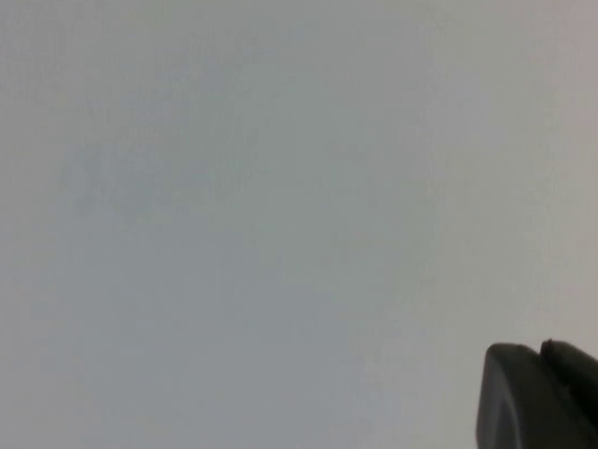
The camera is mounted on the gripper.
From where the picture was taken, the spot at (576, 256) is about 466 mm away.
From where the picture was taken, the spot at (547, 33) is about 439 mm away.
From where the picture was taken, the spot at (166, 246) is about 452 mm away.
